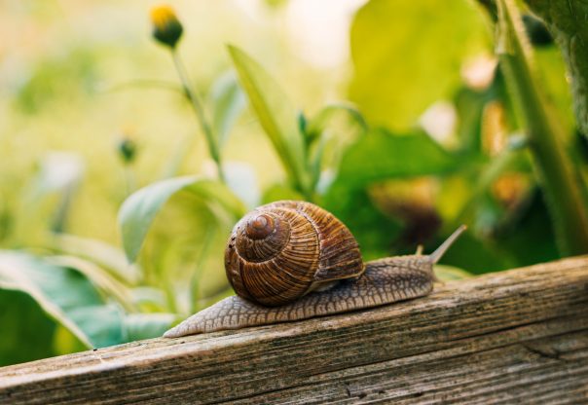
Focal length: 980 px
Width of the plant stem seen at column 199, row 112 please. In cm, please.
0.3 centimetres.
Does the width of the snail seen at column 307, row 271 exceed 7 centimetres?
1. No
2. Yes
1
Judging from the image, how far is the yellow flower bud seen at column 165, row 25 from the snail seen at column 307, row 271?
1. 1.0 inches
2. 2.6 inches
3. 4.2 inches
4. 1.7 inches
3
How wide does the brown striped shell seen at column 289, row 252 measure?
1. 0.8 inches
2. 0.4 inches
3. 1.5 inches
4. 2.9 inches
3
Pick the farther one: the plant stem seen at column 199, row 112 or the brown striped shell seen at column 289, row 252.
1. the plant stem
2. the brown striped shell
1
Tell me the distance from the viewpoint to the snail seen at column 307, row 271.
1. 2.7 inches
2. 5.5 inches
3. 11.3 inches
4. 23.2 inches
3
